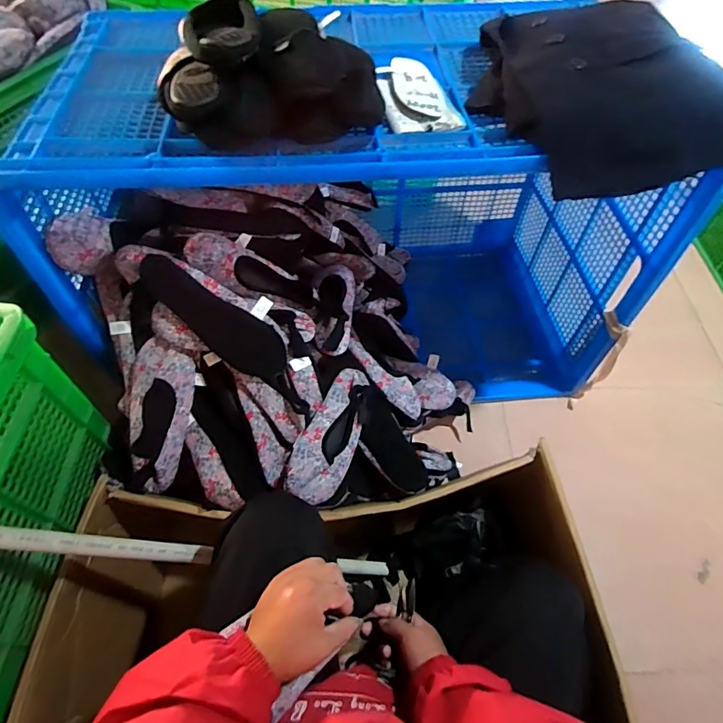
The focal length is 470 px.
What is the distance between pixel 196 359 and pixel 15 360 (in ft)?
0.811

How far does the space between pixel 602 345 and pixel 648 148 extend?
501 mm

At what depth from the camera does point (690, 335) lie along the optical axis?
1.336 meters

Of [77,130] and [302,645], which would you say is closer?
[302,645]

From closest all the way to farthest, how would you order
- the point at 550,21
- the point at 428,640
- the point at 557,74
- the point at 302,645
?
1. the point at 302,645
2. the point at 428,640
3. the point at 557,74
4. the point at 550,21

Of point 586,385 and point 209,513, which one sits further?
point 586,385

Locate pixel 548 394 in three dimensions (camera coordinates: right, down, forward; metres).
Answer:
(0.451, 0.080, 1.129)

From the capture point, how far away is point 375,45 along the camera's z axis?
829 mm

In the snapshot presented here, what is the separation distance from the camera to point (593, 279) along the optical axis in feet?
3.367

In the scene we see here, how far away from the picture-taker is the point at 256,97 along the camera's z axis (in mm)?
583

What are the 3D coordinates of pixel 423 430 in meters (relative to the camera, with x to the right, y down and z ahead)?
(0.147, 0.164, 1.113)

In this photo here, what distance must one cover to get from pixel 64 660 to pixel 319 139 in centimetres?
81.1

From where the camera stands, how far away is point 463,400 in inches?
41.79

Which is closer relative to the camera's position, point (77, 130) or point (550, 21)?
point (77, 130)

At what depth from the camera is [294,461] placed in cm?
74.2

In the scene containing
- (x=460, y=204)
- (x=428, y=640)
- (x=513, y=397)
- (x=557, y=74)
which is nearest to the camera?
(x=428, y=640)

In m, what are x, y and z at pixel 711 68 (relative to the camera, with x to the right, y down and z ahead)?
(0.458, -0.384, 0.613)

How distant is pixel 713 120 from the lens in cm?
59.1

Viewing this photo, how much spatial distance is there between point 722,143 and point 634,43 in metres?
0.190

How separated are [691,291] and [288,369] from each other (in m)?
1.227

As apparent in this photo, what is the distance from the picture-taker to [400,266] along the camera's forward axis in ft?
4.303

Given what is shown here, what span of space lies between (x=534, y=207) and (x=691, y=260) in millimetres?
519

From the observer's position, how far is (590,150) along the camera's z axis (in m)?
0.605
